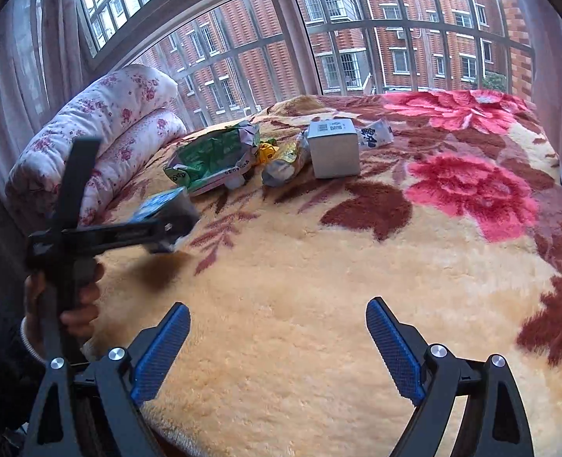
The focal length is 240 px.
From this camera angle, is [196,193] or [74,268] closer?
[74,268]

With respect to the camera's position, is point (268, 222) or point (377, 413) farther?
point (268, 222)

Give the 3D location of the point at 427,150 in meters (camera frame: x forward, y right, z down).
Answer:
(0.306, 0.225, -0.122)

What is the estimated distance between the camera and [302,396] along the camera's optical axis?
11.9cm

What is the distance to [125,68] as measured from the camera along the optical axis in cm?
51.1

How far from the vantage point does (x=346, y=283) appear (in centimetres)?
19.1

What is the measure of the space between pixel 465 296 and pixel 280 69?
76.6cm

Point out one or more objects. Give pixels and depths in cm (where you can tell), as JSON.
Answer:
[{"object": "crumpled green bag", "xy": [214, 156], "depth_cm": 36.7}, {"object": "white wrapper", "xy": [376, 135], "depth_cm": 33.9}, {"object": "yellow-orange snack wrapper", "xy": [284, 162], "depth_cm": 29.8}, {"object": "barred window", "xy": [350, 69]}, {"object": "small grey box", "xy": [335, 148], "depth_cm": 27.9}]

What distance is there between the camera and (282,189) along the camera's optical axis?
1.058 ft

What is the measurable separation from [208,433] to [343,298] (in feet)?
0.464

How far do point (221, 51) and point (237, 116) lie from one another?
26.7cm

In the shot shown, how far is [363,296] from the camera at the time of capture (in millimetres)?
174

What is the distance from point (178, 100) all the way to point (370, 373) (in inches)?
42.25

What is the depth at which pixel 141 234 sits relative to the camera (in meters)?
0.169

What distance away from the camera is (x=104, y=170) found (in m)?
0.477

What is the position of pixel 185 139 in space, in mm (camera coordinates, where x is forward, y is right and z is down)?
(643, -284, -269)

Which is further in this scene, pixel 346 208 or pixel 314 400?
pixel 346 208

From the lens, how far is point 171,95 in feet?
2.128
